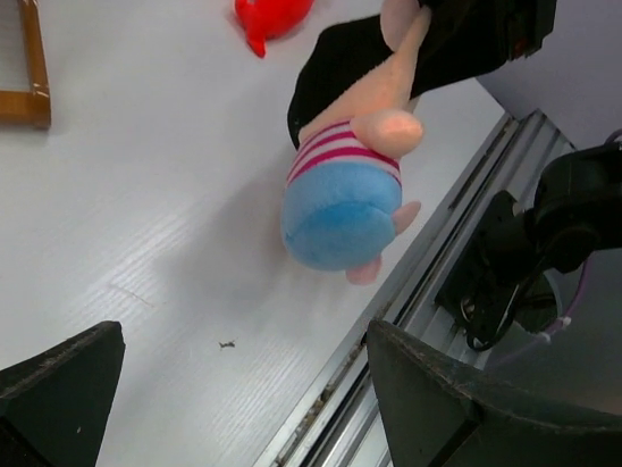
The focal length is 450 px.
If the gripper ignored the item closer to the image's bottom edge, which of the red toothy shark or the doll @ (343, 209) would it pick? -> the red toothy shark
If the gripper moved sideways into the doll, which side of the gripper, right or left, would lead into the contact, as the camera sees it? -> right
In a depth map where nearer surfaces are rendered brighter, which of the red toothy shark or the doll would appear darker? -> the red toothy shark
Does the doll miss out on being the less distant of it and the red toothy shark from the lens? -> no
If paint floods the photo upward from the bottom, does the doll stay clear of it longer than the red toothy shark? -> no
